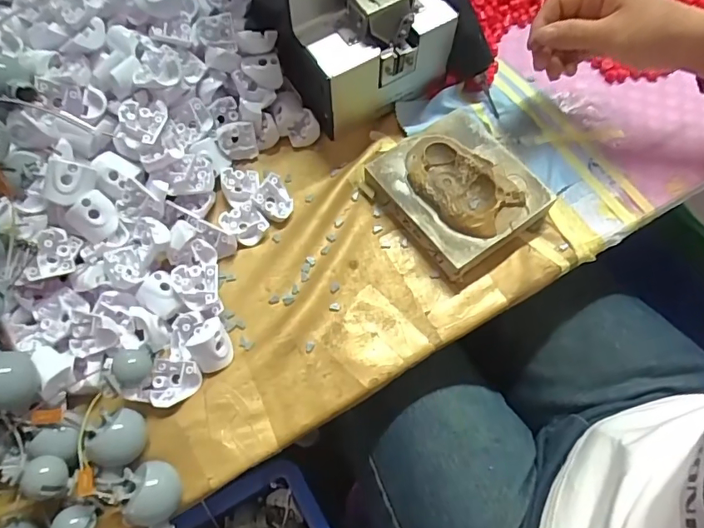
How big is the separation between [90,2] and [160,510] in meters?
0.40

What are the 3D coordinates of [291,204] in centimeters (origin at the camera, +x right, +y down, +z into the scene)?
(-5.0, -4.9, 41.7)

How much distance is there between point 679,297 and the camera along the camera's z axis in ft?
2.11

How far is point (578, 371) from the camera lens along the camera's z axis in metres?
0.44

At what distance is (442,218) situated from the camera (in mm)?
386

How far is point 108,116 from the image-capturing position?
15.98 inches

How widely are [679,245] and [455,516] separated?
1.549 ft

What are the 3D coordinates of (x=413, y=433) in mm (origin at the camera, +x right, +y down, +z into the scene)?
(48, 131, 390)

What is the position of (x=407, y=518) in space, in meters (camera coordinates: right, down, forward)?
(0.042, 0.195, 0.385)

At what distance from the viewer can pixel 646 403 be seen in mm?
409

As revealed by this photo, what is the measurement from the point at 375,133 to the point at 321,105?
0.06m

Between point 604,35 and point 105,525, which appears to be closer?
point 105,525

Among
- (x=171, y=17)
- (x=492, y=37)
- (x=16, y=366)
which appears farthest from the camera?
(x=492, y=37)

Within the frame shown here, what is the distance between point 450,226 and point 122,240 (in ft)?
0.83

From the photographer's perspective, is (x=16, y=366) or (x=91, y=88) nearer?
(x=16, y=366)

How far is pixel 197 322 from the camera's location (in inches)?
14.33

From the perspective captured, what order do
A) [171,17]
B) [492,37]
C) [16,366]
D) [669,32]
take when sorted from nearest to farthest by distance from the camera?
[16,366]
[669,32]
[171,17]
[492,37]

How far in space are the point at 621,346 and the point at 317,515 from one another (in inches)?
12.12

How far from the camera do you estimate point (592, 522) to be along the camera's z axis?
1.053ft

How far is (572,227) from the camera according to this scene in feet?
1.36

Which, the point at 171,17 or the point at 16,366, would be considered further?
the point at 171,17

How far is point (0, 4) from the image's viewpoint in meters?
0.44

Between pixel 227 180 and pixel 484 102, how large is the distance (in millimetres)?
244
